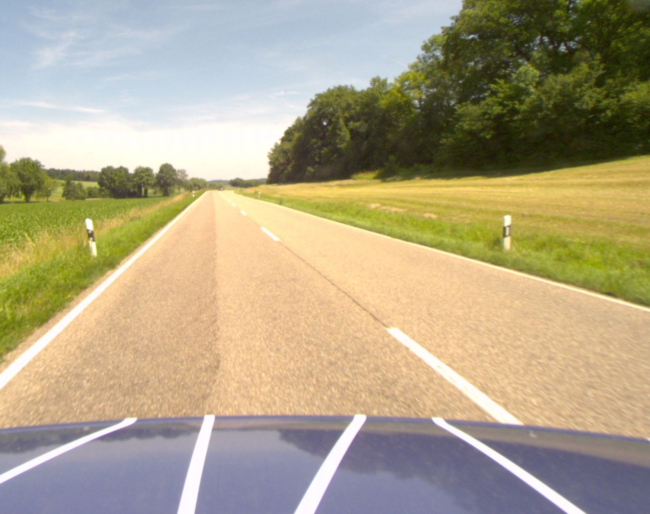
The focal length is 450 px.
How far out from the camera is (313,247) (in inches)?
487

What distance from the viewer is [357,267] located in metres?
9.66

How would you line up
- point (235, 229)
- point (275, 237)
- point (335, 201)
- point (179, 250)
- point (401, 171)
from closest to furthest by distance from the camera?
1. point (179, 250)
2. point (275, 237)
3. point (235, 229)
4. point (335, 201)
5. point (401, 171)

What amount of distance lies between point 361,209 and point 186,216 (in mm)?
9593

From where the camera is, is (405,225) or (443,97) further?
(443,97)

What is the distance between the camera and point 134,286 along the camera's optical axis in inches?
287

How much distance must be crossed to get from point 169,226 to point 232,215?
6248 millimetres

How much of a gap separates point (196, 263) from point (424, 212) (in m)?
13.2

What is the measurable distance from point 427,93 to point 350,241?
73.5 metres

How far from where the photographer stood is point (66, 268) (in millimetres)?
7693

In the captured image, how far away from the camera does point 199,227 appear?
1730cm

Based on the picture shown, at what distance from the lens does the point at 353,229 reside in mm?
18001

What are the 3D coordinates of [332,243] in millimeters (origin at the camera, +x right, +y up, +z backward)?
(152, 428, -13479)

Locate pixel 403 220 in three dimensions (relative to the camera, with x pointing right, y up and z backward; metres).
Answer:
(3.10, 1.61, -19.99)

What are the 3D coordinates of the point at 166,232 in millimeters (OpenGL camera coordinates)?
(-5783, 831, -15737)

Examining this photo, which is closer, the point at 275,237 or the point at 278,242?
the point at 278,242

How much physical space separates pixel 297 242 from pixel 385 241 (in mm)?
2834

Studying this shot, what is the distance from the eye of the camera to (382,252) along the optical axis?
11.9 metres

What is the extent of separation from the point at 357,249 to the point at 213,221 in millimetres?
9207

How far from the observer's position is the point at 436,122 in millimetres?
70818

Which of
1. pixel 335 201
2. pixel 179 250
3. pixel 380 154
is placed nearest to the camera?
pixel 179 250

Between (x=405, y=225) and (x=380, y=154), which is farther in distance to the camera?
(x=380, y=154)

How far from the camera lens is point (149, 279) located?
7.84 meters
